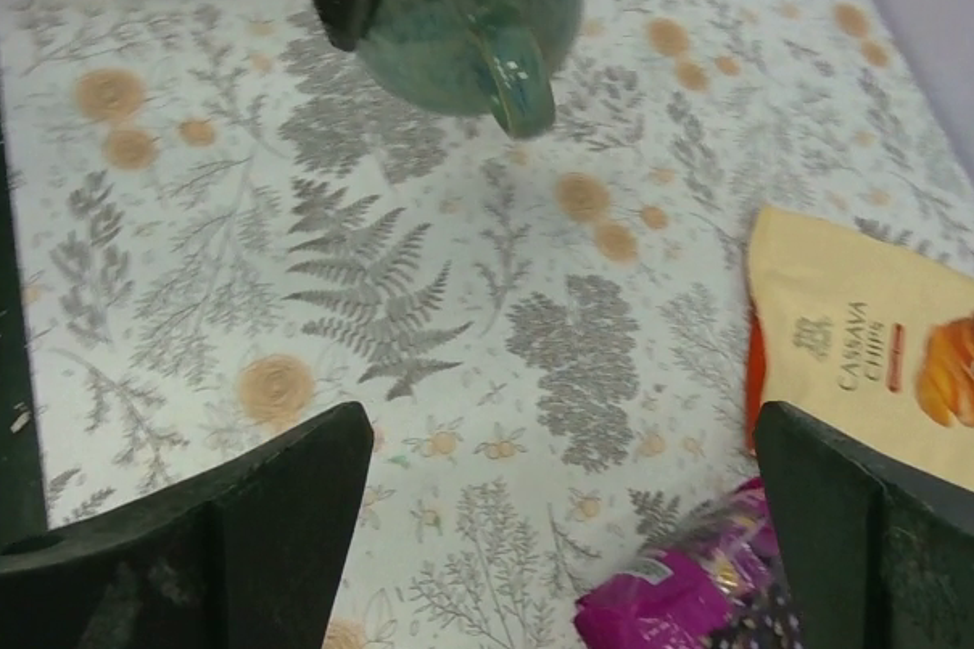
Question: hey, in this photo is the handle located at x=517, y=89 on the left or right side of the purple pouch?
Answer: left

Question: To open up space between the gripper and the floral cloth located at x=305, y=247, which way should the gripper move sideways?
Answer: right

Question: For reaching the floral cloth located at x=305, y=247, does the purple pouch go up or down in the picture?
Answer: up

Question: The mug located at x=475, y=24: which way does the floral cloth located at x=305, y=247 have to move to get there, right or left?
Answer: right

